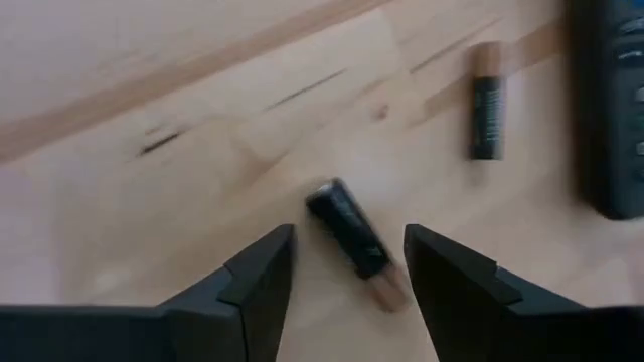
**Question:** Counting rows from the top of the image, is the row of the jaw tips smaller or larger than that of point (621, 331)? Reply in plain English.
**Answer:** The row number is smaller for the jaw tips.

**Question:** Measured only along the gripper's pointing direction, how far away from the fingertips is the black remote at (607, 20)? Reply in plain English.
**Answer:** The axial distance from the jaws to the black remote at (607, 20) is 1.4 inches.

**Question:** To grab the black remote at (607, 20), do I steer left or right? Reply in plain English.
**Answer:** With the gripper as reference, the black remote at (607, 20) sits to the right.

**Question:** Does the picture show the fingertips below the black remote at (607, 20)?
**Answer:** Yes.

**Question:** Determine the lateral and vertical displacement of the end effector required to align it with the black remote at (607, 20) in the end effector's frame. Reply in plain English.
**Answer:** The sideways and vertical offset from the gripper's axis to the black remote at (607, 20) is 3.7 inches right and 2.8 inches up.

